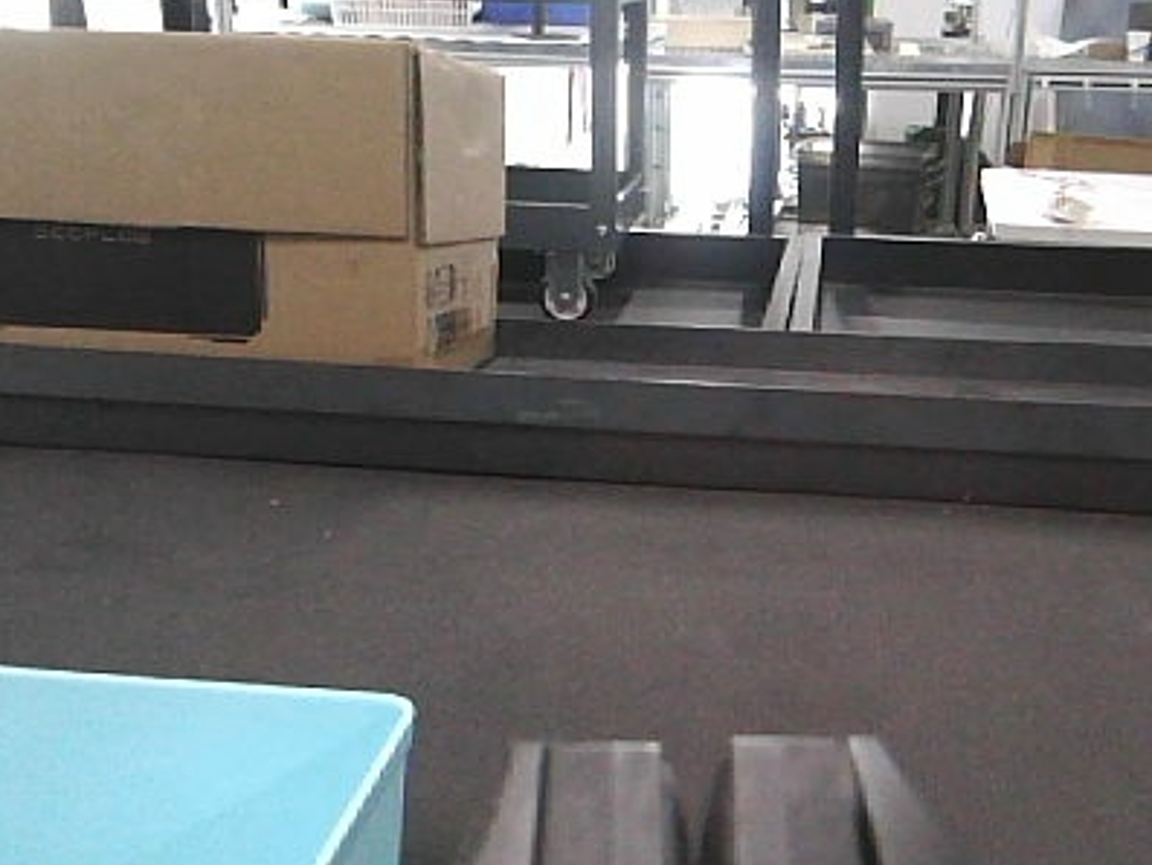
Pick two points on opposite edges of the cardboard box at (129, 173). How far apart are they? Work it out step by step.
Real size ≈ 21.3 cm
Edge pixels: (123, 347), (135, 37)
Size in the image = √((135 - 123)² + (347 - 37)²) = 310 px
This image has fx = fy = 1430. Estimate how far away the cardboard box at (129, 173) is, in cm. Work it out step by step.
Depth = focal length · real size / size in the image = 1430 · 21.3 / 310 = 98.3 cm
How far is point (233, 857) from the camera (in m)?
0.562
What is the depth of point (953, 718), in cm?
71.6
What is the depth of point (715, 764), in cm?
65.0
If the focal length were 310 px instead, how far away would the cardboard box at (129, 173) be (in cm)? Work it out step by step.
Depth = focal length · real size / size in the image = 310 · 21.3 / 310 = 21.3 cm
